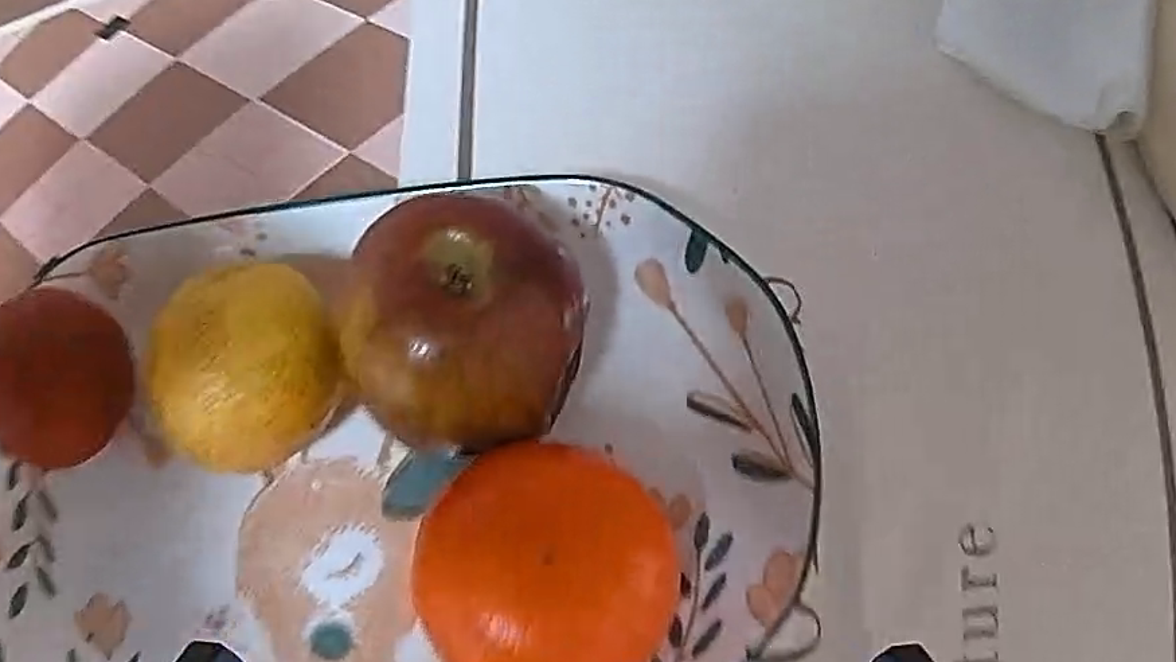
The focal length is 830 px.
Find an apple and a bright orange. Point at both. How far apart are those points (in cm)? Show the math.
Apple: at (463, 319), depth ≈ 18.3 cm
Bright orange: at (547, 573), depth ≈ 17.5 cm
Gap in the image plane ≈ 5.8 cm
Depth gap = 18.3 - 17.5 = 0.8 cm
Straight-line distance = √(gap in the image plane² + depth gap²) = √(5.8² + 0.8²) = 5.9 cm
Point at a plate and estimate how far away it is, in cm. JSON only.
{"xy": [114, 653], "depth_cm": 23.0}
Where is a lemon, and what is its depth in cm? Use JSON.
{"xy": [243, 365], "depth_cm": 19.5}
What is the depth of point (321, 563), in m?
0.232
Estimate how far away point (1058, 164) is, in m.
0.237
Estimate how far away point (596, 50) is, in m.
0.266
